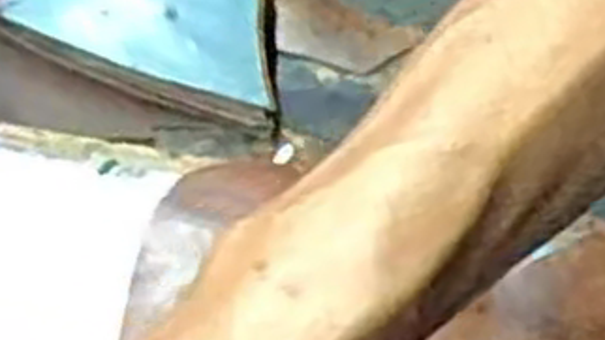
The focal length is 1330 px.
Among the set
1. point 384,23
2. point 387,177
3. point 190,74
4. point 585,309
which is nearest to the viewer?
point 387,177

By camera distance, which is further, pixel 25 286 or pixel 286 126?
pixel 286 126

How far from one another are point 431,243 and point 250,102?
0.25 meters

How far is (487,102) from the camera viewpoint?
310 millimetres

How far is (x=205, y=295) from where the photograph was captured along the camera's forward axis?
306mm

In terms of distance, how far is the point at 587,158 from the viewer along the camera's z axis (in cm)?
32.3

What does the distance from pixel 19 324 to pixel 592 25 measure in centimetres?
23.0

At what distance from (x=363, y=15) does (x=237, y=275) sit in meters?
0.31

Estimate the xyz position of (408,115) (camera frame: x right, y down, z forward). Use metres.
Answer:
(0.025, -0.013, 0.315)

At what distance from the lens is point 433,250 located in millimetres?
295

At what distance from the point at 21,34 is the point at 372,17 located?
157mm

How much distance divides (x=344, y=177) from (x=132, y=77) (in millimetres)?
251

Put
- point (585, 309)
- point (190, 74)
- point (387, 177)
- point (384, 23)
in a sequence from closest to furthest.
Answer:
point (387, 177), point (585, 309), point (190, 74), point (384, 23)

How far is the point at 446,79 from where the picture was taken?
317 mm

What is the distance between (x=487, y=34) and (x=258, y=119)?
0.22m

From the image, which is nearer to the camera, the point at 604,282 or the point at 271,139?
the point at 604,282

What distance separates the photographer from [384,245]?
294 mm

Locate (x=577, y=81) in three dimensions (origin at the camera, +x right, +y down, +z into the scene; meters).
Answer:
(0.064, -0.021, 0.313)

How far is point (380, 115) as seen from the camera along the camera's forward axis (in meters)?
0.32

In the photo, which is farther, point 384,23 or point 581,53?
point 384,23

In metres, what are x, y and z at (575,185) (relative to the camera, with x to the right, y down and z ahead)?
(0.066, 0.004, 0.324)

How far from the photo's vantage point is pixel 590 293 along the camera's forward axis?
442mm

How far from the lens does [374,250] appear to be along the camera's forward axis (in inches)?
11.56
